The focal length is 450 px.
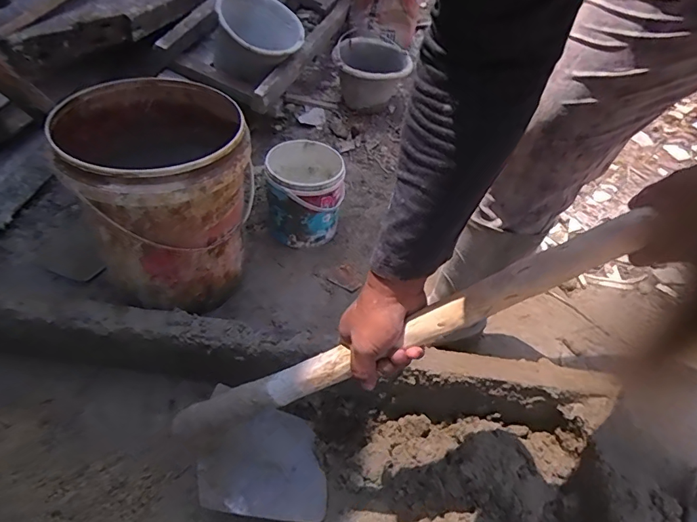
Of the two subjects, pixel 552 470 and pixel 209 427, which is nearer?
pixel 209 427

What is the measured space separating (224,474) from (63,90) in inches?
42.20

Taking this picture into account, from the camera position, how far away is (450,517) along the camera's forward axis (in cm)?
66.6

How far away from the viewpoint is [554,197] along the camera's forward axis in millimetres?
600

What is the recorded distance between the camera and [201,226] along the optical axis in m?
0.759

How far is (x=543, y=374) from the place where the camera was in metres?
0.719

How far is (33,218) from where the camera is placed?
106.6 cm

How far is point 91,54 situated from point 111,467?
988 mm

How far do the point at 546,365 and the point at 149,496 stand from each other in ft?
2.150

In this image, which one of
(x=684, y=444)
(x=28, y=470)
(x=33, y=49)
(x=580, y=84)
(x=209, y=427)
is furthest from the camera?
(x=33, y=49)

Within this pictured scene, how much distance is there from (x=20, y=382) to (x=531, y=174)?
923 mm

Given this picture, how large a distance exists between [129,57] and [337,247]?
0.775 meters

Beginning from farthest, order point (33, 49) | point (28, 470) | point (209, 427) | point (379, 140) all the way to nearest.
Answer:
point (379, 140) > point (33, 49) > point (28, 470) > point (209, 427)

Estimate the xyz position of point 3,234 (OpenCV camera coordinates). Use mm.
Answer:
(-772, -60, 1010)

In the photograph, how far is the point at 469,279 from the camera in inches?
27.85

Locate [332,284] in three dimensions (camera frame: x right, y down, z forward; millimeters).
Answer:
(-36, 52, 999)

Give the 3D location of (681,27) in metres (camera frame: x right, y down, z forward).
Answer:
(0.325, -0.229, 0.441)

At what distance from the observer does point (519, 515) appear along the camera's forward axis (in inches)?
25.93

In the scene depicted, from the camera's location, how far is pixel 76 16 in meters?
1.130

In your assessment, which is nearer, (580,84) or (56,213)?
(580,84)

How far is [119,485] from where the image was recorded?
2.244 ft

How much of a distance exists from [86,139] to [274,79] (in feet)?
1.978

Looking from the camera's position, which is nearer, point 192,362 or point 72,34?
point 192,362
